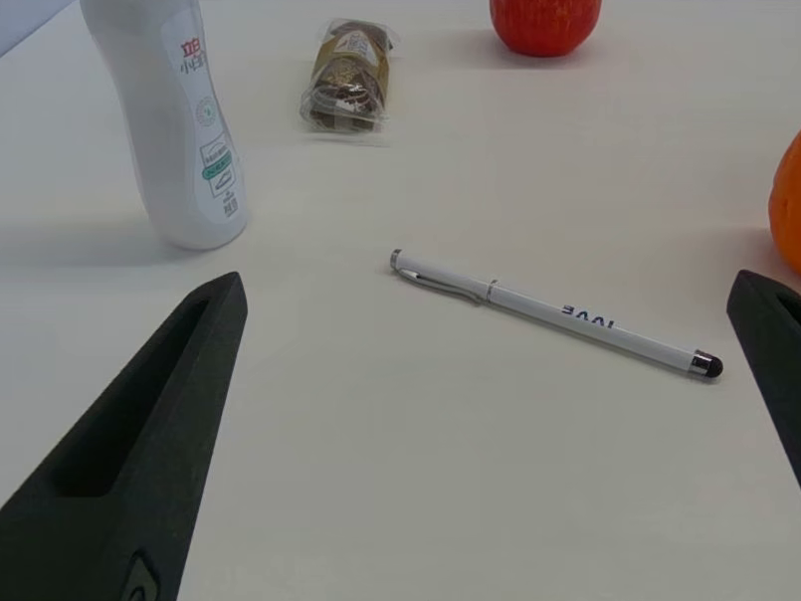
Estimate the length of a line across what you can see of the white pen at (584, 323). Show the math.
Real size ≈ 13.6 cm
Edge pixels: (390, 260), (721, 369)
Size in the image = √((721 − 390)² + (369 − 260)²) = 348 px
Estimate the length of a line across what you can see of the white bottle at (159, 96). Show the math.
Real size ≈ 3.4 cm
Edge pixels: (123, 106), (211, 83)
Size in the image = √((211 − 123)² + (106 − 83)²) = 91 px
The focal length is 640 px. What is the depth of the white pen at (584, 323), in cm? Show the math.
Distance = focal length × real size ÷ size in the image = 640 × 13.6 ÷ 348 = 25.0 cm
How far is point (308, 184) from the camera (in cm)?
32.9
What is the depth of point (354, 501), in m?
0.195
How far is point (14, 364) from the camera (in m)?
0.237
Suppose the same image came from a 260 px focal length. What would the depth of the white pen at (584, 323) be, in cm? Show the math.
Distance = focal length × real size ÷ size in the image = 260 × 13.6 ÷ 348 = 10.2 cm
